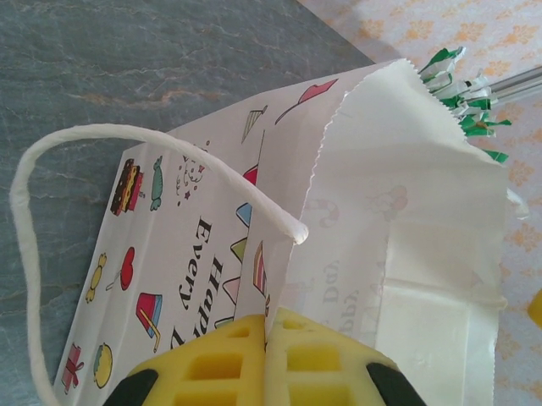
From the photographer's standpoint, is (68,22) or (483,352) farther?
(68,22)

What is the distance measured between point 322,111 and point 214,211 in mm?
72

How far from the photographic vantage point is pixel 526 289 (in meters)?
0.653

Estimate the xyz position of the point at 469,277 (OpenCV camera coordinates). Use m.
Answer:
(0.117, 0.042, 0.190)

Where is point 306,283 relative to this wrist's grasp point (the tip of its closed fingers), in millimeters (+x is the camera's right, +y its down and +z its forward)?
(28, 25, 157)

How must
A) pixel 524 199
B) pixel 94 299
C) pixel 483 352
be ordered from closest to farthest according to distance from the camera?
1. pixel 483 352
2. pixel 94 299
3. pixel 524 199

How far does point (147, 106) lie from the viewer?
364mm

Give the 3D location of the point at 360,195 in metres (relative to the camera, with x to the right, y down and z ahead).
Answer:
(0.064, -0.006, 0.229)

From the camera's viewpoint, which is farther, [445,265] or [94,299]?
[94,299]

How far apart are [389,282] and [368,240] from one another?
31mm

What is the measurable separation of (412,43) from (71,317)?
2.420 feet

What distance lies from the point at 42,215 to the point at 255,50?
0.354 m

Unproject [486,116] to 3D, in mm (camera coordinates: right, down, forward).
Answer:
(280, -112, 421)

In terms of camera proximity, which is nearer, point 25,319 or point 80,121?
point 25,319

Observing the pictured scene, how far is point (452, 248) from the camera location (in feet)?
0.646

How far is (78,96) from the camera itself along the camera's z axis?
1.050ft

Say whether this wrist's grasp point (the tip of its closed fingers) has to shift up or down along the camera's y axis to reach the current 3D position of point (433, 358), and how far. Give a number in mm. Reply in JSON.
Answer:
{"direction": "down", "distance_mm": 53}

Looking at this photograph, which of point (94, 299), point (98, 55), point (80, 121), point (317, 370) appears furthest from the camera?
point (98, 55)

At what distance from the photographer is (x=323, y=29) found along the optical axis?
0.606 meters

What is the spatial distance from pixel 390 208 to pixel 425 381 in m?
0.103

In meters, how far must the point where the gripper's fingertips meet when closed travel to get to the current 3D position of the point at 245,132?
0.070

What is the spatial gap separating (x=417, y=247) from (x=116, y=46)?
352 mm

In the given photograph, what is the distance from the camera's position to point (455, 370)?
0.181 metres

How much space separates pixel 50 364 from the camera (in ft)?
0.898

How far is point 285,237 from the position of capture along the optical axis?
8.6 centimetres

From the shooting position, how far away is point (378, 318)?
21.3cm

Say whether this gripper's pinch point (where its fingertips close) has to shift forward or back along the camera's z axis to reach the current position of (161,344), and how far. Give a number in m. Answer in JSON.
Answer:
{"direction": "forward", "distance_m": 0.058}
